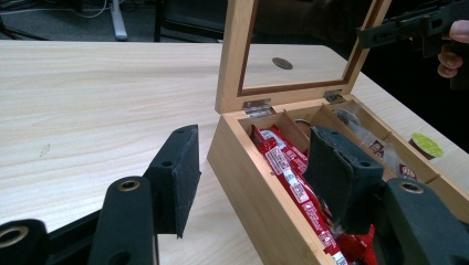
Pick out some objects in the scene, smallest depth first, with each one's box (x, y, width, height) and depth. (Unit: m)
red stick packet: [251, 126, 96, 139], 0.217 m
wooden box: [208, 0, 261, 265], 0.270 m
black chair: [154, 0, 74, 42], 1.102 m

